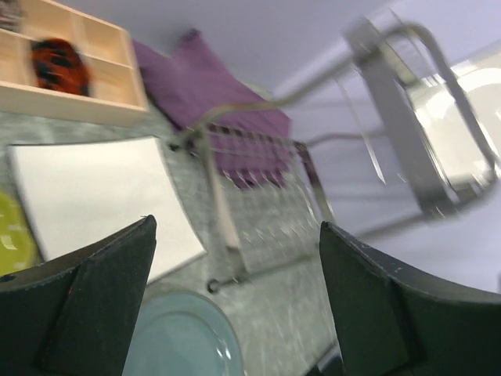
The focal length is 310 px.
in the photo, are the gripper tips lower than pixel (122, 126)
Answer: Yes
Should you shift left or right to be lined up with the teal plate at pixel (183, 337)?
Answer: Left
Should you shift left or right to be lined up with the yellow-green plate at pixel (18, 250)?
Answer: Left
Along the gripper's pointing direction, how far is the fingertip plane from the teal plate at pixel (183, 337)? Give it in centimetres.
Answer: 2.8 cm
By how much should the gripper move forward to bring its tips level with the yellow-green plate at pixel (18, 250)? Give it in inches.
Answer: 2.6 in
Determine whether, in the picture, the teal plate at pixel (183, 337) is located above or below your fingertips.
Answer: Below
